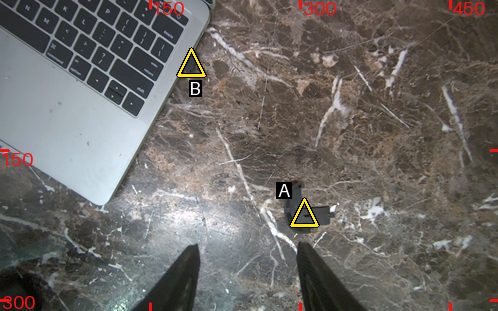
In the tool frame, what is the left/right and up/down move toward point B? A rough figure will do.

56 mm to the left, 87 mm up

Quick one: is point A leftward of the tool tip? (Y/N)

N

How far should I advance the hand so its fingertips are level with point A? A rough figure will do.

83 mm

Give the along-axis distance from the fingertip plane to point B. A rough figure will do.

122 mm

